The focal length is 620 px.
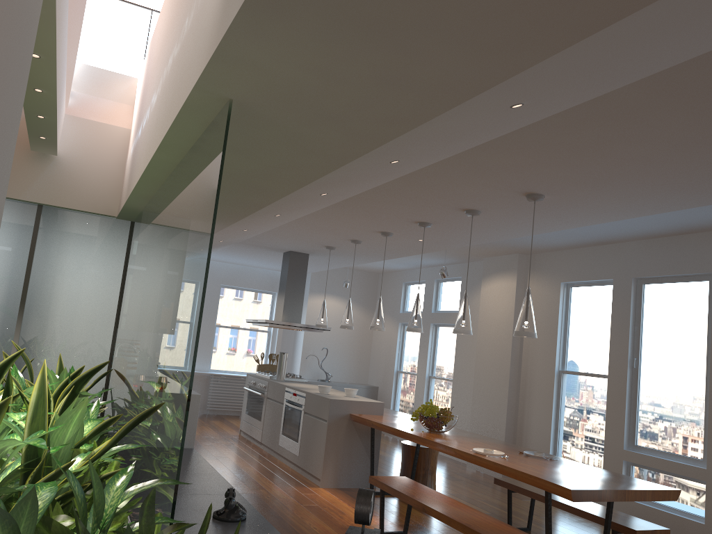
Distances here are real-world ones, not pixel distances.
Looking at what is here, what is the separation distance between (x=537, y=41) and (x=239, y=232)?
4880 millimetres

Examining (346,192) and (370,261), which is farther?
(370,261)

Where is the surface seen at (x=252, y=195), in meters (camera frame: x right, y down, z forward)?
(-0.69, -0.48, 4.09)

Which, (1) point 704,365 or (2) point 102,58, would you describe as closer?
(1) point 704,365

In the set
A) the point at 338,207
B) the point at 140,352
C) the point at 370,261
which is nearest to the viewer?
the point at 140,352

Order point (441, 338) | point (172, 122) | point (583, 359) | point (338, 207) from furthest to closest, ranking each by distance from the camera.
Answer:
point (441, 338) → point (583, 359) → point (338, 207) → point (172, 122)

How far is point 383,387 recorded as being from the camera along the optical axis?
34.1ft

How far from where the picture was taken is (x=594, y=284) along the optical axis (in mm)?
6728

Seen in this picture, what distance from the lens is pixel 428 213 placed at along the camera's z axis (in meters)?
5.21

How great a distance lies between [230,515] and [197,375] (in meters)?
7.22

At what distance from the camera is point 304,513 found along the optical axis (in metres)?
4.90

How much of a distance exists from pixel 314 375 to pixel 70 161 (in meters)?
6.06

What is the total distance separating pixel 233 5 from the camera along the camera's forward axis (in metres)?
1.88

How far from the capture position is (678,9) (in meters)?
1.63

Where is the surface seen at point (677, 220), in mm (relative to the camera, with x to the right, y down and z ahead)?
(2730, -398, 5235)

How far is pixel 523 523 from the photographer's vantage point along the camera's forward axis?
532 centimetres

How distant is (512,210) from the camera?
4790 mm

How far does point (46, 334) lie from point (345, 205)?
2797 mm

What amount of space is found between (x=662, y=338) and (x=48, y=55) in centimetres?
552

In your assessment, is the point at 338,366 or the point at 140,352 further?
the point at 338,366

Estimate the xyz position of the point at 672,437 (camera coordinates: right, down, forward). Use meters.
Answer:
(2.87, 1.55, 5.60)

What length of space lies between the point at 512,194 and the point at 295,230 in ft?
9.59

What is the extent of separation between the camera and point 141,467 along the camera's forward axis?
9.94 ft
